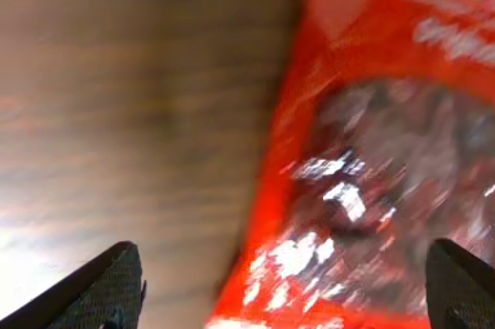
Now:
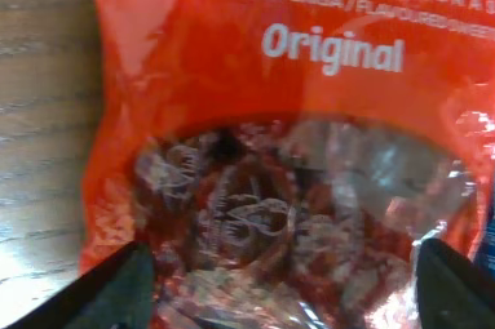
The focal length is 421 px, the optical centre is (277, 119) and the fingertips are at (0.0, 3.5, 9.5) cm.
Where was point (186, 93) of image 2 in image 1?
[361, 56]
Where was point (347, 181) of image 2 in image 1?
[450, 134]
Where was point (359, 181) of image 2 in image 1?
[458, 136]
